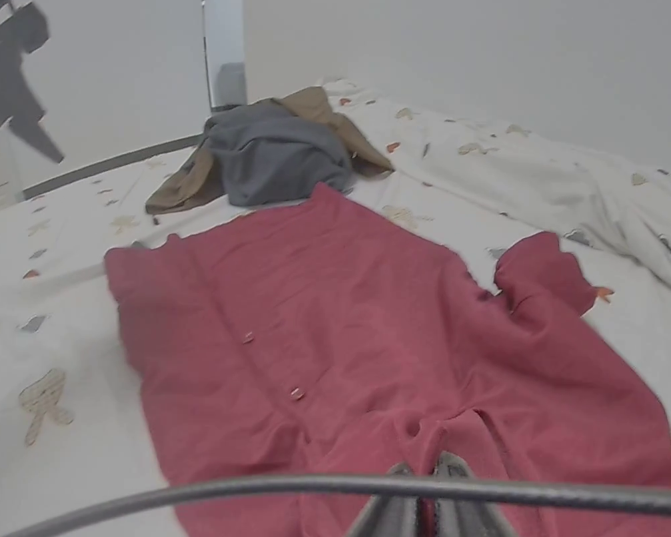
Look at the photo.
Prompt: Say the depth of pixel <651, 523>. (Unit: cm) No need to be exact.
Response: 11 centimeters

Prompt: Which is further off, pixel <600, 68> or pixel <333, 445>?
Response: pixel <600, 68>

Prompt: What depth would a depth sensor at the camera report for pixel <345, 285>? (Unit: cm) No need to be exact.
Response: 36 centimeters

Prompt: Which one is less deep in the scene, pixel <262, 11> or pixel <618, 380>?
Response: pixel <618, 380>

Prompt: is the camera less than 50 centimeters away from pixel <621, 151>
(Y/N)
Response: N

Prompt: How far do you reckon pixel <618, 380> is from pixel <600, 68>? (Unit: cm) No need to be exact.
Response: 96 centimeters

Prompt: What's the spatial distance between pixel <651, 523> and pixel <262, 11>? (Unit: cm) No need to be exact.
Response: 234 centimeters

